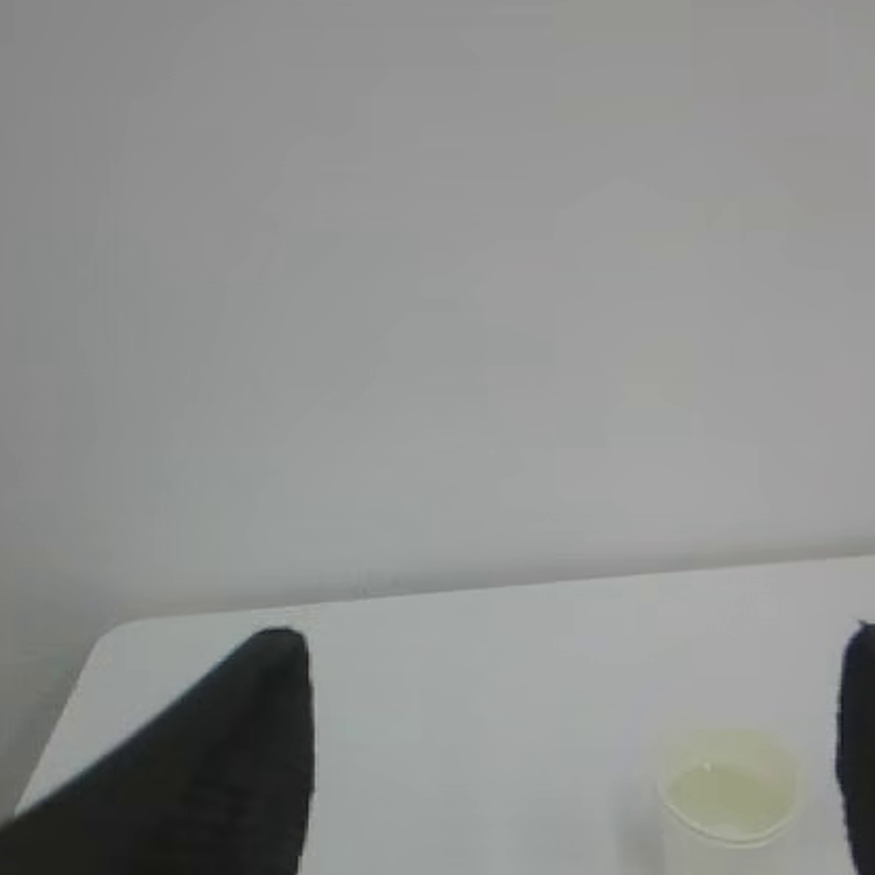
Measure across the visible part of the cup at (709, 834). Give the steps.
True size ≈ 5.6 cm
Edges: (662, 834), (783, 834)
Apparent size = 783 - 662 = 121 px
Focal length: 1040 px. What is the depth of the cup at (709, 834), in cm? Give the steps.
Distance = focal length × true size / apparent size = 1040 × 5.6 / 121 = 48.1 cm
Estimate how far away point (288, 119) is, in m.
0.61
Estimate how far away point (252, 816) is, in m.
0.09
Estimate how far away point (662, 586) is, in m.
0.77
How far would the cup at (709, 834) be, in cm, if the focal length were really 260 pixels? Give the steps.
Distance = focal length × true size / apparent size = 260 × 5.6 / 121 = 12.0 cm
